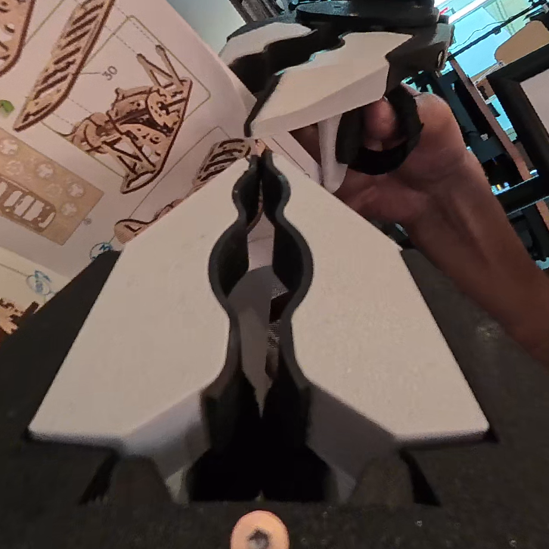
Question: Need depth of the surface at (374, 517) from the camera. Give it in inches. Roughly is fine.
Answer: 2 inches

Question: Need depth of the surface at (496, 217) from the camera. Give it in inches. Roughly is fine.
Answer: 13 inches

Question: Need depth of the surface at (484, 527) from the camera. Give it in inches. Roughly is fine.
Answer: 2 inches

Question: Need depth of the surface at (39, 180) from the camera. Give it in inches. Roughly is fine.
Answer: 6 inches

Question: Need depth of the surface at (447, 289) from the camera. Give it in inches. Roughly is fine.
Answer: 4 inches

